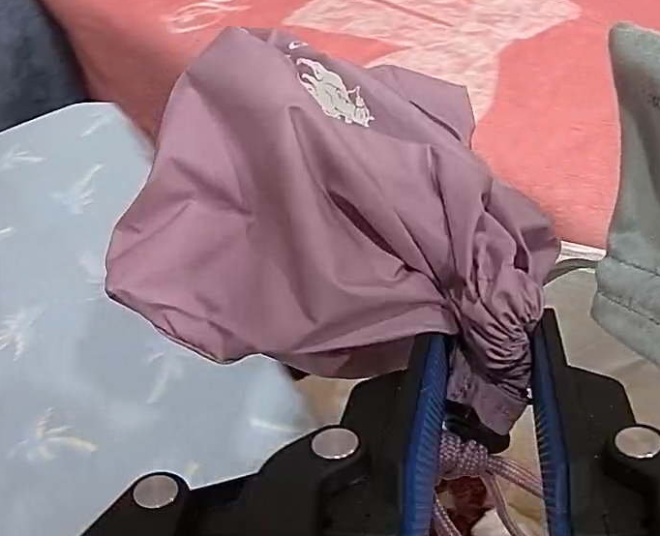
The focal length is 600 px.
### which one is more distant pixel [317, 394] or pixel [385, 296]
pixel [317, 394]

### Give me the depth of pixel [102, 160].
0.466 metres

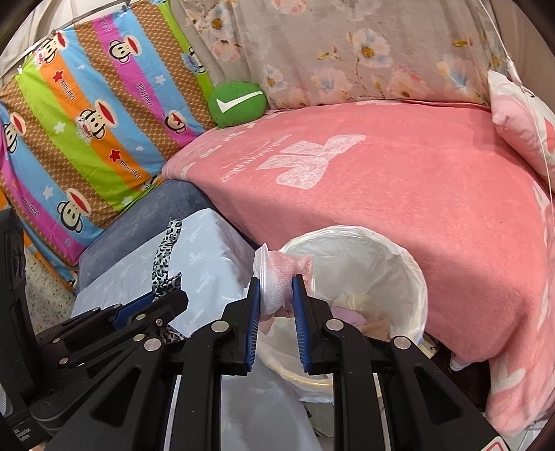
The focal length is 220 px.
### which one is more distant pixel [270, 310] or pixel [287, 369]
pixel [287, 369]

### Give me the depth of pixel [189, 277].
0.418 metres

